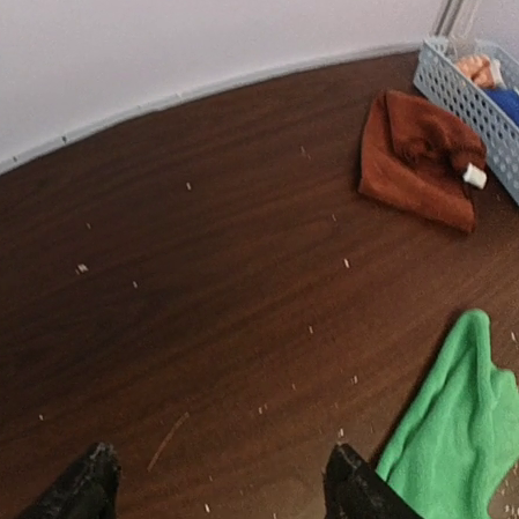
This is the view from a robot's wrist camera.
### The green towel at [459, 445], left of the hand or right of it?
Right, I think.

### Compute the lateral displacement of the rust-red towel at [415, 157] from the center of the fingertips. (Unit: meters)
Estimate: 0.227 meters right.

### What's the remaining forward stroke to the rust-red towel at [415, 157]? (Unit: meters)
0.351 meters along the approach axis.

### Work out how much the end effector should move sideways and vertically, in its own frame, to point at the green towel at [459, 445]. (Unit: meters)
Move 0.205 meters right and 0.159 meters down.

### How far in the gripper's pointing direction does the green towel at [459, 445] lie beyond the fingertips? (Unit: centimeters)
11.3 centimeters or so.

